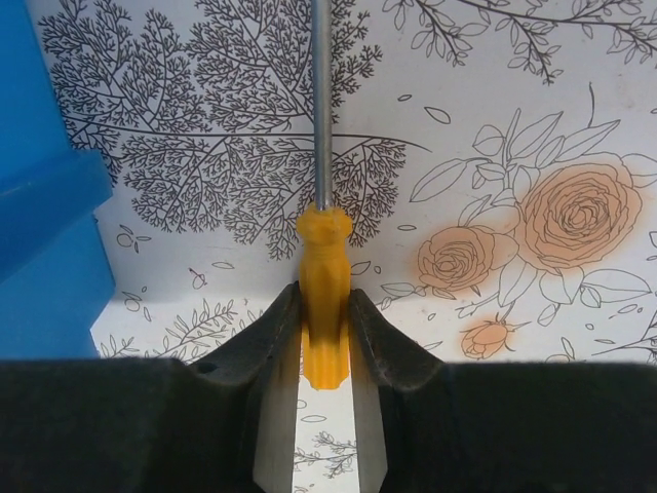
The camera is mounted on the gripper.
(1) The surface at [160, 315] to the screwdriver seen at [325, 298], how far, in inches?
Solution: Just about 3 in.
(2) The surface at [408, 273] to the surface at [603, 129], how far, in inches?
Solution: Just about 3 in.
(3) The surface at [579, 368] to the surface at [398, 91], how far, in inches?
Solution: Just about 4 in.
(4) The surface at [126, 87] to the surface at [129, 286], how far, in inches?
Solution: Just about 3 in.
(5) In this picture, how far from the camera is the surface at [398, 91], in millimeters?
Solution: The camera is 116 mm from the surface at [398, 91].
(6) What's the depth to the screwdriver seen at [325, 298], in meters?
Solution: Close to 0.13 m.
